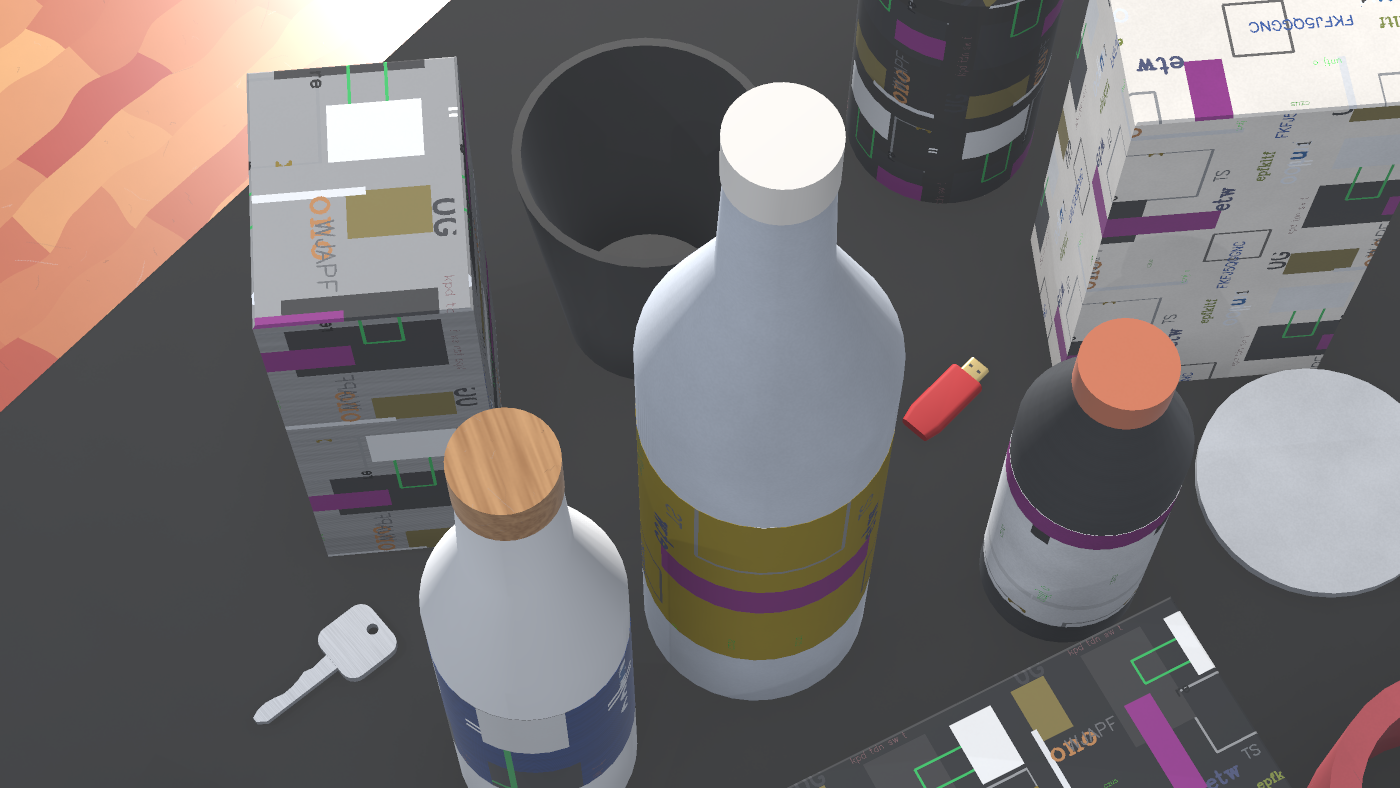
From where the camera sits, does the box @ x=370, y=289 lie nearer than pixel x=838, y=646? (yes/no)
yes

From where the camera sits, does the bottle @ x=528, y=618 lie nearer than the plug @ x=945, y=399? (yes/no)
yes

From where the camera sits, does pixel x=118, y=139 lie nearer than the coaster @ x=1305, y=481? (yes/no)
no

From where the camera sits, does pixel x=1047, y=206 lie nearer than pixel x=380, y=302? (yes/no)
no

